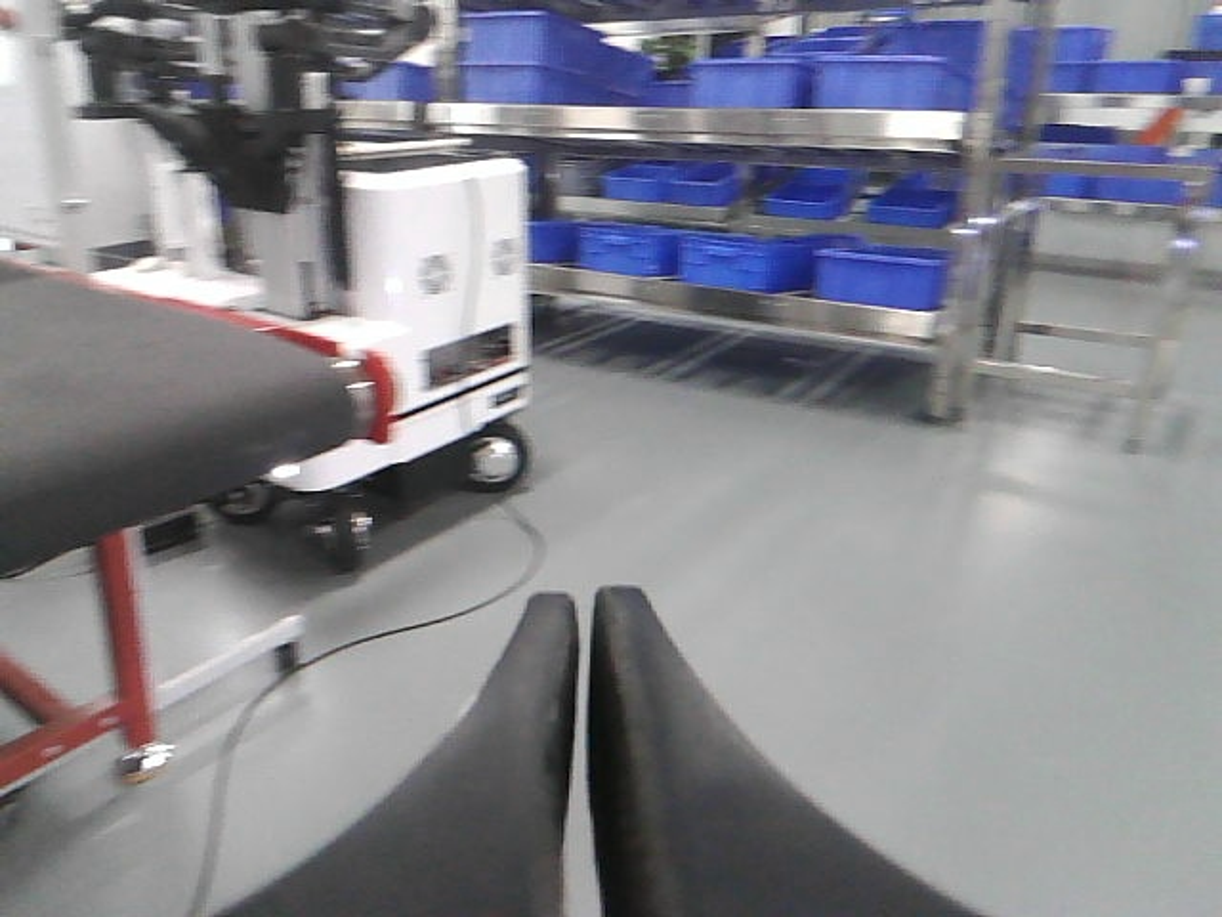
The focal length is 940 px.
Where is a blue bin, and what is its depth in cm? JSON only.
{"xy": [608, 247], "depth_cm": 333.4}
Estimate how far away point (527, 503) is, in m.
2.375
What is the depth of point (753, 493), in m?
2.419
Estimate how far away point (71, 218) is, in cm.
126.5
